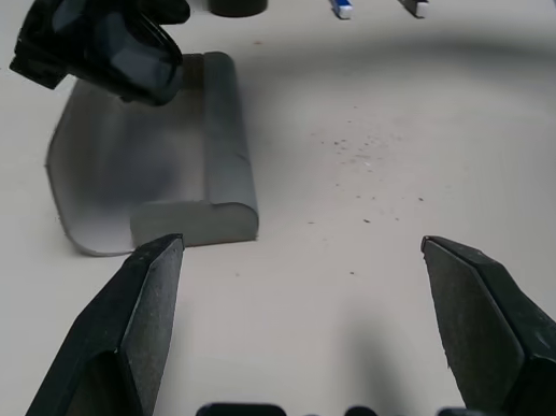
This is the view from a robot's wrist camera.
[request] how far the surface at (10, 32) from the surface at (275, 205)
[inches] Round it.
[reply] 13
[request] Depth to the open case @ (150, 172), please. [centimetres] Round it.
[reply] 23
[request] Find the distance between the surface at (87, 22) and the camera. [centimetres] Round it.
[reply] 14
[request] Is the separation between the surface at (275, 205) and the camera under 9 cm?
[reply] nope
